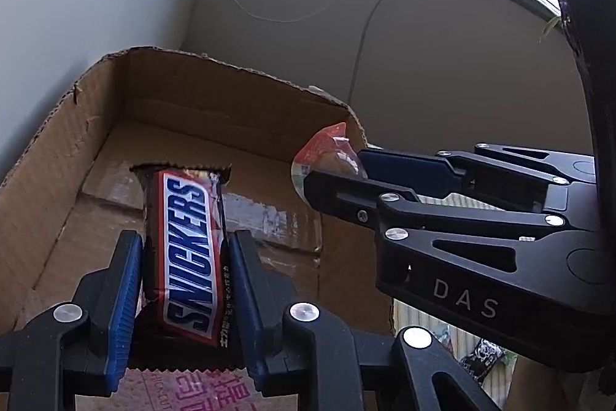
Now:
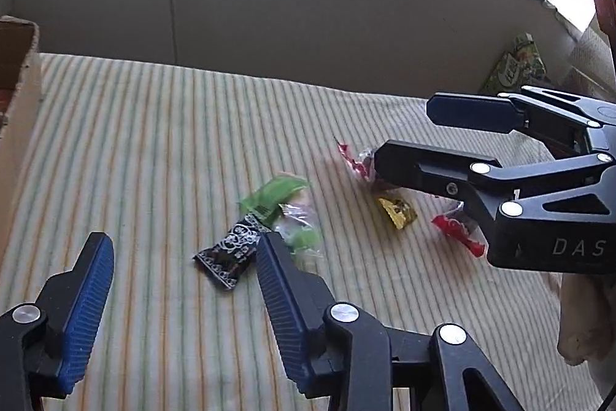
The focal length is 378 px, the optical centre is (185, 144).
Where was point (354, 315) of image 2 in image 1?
on the gripper
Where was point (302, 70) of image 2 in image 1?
hidden
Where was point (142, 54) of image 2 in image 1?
hidden
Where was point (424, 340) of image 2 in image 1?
on the gripper
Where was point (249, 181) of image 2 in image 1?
hidden
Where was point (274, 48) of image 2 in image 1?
[433, 128]
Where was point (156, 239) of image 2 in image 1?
hidden
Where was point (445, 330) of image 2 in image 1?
on the gripper
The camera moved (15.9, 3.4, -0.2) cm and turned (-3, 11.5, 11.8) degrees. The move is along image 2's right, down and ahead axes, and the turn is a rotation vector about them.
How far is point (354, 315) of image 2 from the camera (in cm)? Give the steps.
Same point in image 1: it moves with the camera, so can't triangulate
Estimated depth ≈ 7.1 cm
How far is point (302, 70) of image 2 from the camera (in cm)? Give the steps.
Same point in image 1: hidden, so can't triangulate
Estimated depth ≈ 74.1 cm
